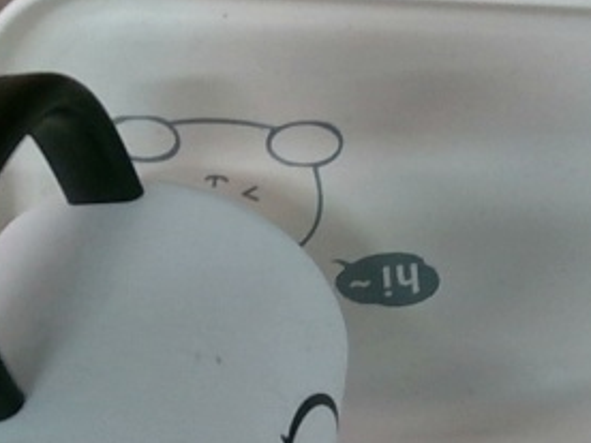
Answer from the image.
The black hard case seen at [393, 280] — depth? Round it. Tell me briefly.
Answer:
No black hard case in view, so I can't say.
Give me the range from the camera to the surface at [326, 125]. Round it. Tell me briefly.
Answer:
21cm, roughly.
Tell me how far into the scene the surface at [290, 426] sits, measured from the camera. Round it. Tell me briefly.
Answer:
Depth: 15cm.
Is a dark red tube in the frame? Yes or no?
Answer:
no
